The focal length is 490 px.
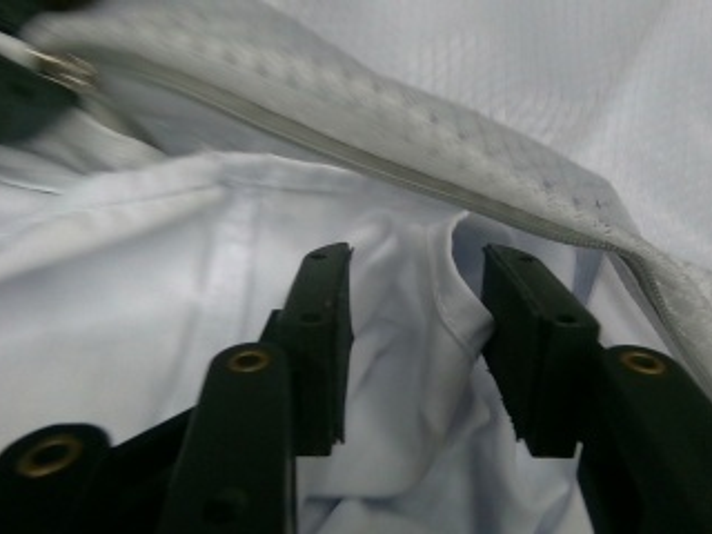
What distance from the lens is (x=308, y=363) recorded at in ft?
0.236

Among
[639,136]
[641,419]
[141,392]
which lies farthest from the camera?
[639,136]

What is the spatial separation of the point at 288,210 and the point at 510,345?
0.085 metres

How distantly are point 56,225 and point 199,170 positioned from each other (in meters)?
0.041

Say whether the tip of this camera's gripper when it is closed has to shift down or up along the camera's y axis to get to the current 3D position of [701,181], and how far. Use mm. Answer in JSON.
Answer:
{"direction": "up", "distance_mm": 43}

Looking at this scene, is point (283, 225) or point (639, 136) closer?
point (283, 225)

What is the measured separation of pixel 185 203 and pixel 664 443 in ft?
0.429

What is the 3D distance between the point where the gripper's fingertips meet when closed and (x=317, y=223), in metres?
0.046

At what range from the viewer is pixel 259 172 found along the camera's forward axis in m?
0.146

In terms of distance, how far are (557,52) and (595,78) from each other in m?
0.021

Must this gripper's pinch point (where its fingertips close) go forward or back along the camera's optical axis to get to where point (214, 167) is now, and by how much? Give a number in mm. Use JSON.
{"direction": "forward", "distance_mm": 31}

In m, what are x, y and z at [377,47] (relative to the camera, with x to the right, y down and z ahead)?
(0.009, -0.096, 0.210)

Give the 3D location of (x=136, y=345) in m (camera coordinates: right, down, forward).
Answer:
(-0.059, 0.021, 0.132)

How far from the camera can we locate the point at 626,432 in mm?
61

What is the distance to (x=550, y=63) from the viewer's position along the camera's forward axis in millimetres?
212

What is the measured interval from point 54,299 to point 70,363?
1.9 cm

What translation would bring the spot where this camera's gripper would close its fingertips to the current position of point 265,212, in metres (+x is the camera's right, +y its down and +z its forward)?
(-0.041, -0.023, 0.038)

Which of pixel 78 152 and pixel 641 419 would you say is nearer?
pixel 641 419

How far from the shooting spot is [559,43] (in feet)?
0.705

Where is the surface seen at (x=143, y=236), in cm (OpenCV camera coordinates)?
(-6.1, -0.9, 14.2)

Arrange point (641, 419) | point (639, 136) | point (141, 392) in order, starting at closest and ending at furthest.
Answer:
point (641, 419)
point (141, 392)
point (639, 136)

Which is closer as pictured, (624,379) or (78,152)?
(624,379)

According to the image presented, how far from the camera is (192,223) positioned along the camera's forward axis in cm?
14.7

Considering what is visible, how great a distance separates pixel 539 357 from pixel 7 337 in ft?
0.435

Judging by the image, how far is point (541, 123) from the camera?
0.664 feet

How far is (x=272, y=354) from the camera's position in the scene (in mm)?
68

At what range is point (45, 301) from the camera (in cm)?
13.4
